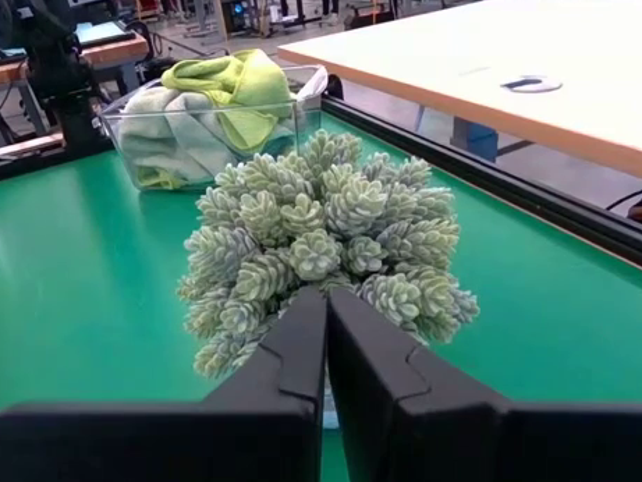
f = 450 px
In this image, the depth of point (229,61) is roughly 48.6 cm.
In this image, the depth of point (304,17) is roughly 508.2 cm.
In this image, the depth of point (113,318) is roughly 34.0 cm.
